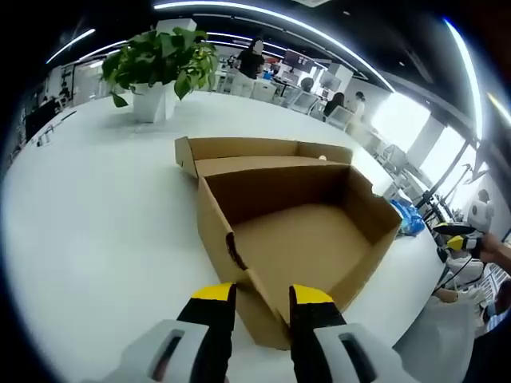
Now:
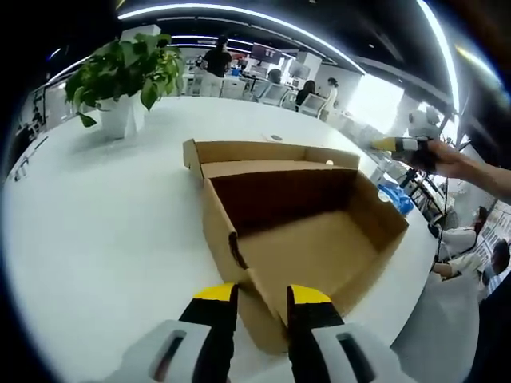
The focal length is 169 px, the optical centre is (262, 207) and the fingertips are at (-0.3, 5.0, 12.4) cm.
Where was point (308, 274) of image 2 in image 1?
[306, 266]
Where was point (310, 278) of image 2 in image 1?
[307, 273]
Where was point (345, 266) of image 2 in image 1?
[339, 261]
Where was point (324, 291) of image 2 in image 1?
[325, 290]
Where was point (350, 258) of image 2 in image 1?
[344, 254]
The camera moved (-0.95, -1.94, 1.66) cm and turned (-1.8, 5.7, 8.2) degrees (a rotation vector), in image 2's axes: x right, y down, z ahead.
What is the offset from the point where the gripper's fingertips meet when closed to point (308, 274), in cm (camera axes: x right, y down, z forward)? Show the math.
In image 1: (306, 266)
Lens distortion: small
Corrected for the turn = (306, 266) rotated by (1.8, -5.7, -8.2) degrees = (295, 253)
Shift in y = 253 − 274 = -21 px
Pixels from centre = 253 − 207 = 46 px
Depth = (focal length × move down − pixels from centre × move ahead) ÷ shift = (169 × (-1.94) − 46 × 1.66) ÷ (-21) = (-327.86 − 76.36) ÷ (-21) = -404.22 ÷ (-21) = 19.2 cm
Right of the camera ≈ 5.7 cm
Down from the camera ≈ 8.3 cm
Offset = (right, down, depth) − fingertips = (5.7, 8.3, 19.2) − (-0.3, 5.0, 12.4) = (6.0, 3.3, 6.8) cm
Between the fingers? no
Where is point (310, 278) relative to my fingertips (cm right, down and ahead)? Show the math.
In image 1: (307, 273)
Lens distortion: too large to triangulate
Estimated depth ≈ 18.5 cm
Right of the camera ≈ 5.8 cm
Down from the camera ≈ 8.6 cm
Offset = (right, down, depth) − fingertips = (5.8, 8.6, 18.5) − (-0.3, 5.0, 12.4) = (6.1, 3.6, 6.1) cm
Between the fingers? no
